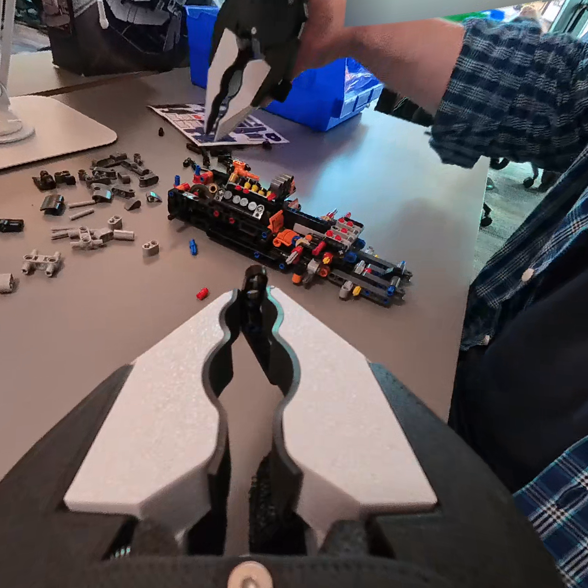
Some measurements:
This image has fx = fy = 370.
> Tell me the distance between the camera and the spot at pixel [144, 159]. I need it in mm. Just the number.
427
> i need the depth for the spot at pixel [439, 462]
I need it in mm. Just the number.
70
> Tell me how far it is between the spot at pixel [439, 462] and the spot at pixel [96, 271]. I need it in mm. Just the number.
272
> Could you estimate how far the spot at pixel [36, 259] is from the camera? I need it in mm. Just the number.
257
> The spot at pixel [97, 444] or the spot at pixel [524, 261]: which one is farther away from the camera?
spot at pixel [524, 261]
